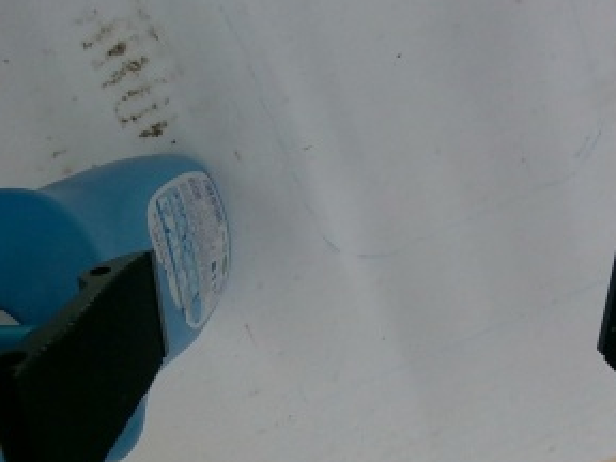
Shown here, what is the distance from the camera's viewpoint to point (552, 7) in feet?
0.822

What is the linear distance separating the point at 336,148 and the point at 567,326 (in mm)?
185

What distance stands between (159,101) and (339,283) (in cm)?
14.5

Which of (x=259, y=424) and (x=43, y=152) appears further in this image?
(x=259, y=424)

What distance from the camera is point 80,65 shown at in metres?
0.256

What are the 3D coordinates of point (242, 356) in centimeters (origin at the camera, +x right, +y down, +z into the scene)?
(-4.0, 7.8, 29.0)

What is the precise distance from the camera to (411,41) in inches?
10.00

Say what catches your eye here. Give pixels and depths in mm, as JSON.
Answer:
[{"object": "bottle", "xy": [39, 262], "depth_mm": 112}]

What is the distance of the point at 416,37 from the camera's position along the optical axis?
0.832ft

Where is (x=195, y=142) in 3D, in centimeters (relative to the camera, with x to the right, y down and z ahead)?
(-6.3, -5.0, 26.4)

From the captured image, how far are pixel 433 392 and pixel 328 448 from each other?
0.256 ft

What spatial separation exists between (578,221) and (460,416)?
14.5 centimetres

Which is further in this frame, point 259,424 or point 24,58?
point 259,424

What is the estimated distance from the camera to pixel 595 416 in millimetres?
299

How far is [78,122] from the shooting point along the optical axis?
0.861 ft

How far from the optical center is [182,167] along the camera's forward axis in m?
0.229

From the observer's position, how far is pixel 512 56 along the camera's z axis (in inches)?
10.05

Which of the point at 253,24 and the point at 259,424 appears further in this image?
the point at 259,424
